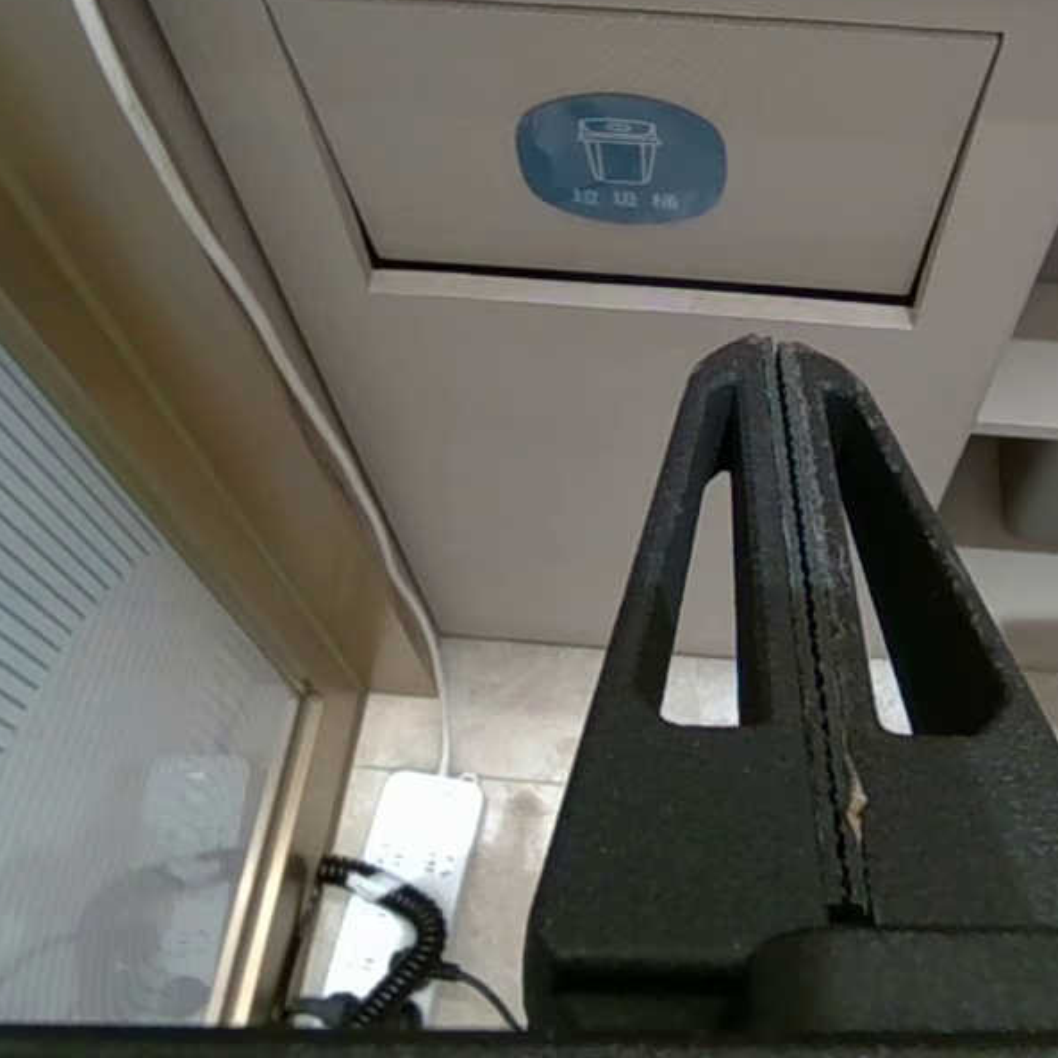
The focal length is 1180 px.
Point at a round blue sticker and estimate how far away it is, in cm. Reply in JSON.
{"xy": [619, 154], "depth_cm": 55.9}
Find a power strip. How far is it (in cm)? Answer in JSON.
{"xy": [429, 805], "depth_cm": 104.5}
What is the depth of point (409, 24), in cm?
48.8
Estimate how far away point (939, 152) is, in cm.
53.7
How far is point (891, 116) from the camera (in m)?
0.519
